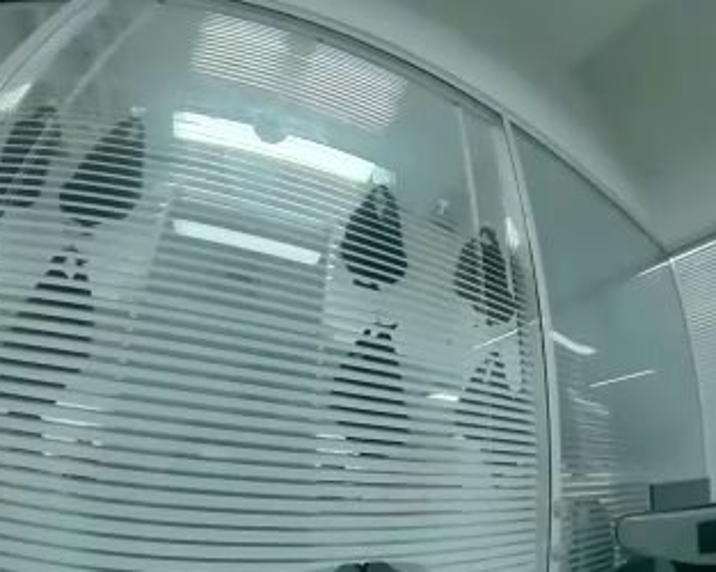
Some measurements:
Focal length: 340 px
Give me the range from the camera to point (669,319).
The camera is separated from point (669,319) by 1.245 m.
Identify the one closer to the camera: point (323,534) or point (380,303).
Checking point (323,534) against point (380,303), the one with less depth is point (323,534).
Which is at less depth: point (257,300) or point (42,422)?
Weighing point (257,300) against point (42,422) for camera distance, the nearer is point (42,422).
Which is closer to the camera if you compare point (403,101) and point (348,314)?
Between point (403,101) and point (348,314), the one closer to the camera is point (348,314).
How long would a straight line from point (403,101) to point (323,534) be?
The distance of point (403,101) from point (323,534) is about 1.051 m.
